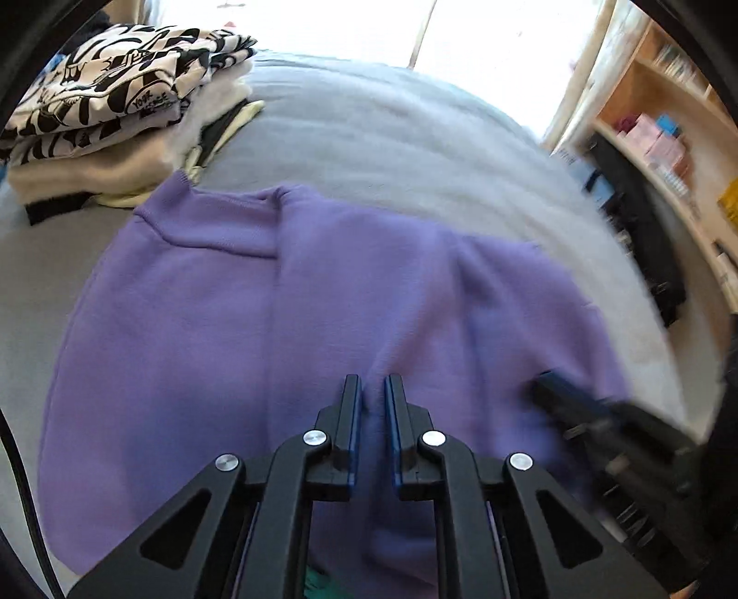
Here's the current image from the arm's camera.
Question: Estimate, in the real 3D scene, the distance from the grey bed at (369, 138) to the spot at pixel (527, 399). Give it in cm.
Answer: 34.8 centimeters

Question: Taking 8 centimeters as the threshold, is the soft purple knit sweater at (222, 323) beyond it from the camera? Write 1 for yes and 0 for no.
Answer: 1

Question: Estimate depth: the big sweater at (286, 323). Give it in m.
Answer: 0.133 meters

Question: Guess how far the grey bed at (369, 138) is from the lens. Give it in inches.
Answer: 12.8 inches

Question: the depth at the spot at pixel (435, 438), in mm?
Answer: 75 millimeters

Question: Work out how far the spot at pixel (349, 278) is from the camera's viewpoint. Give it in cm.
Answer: 15.2 centimeters

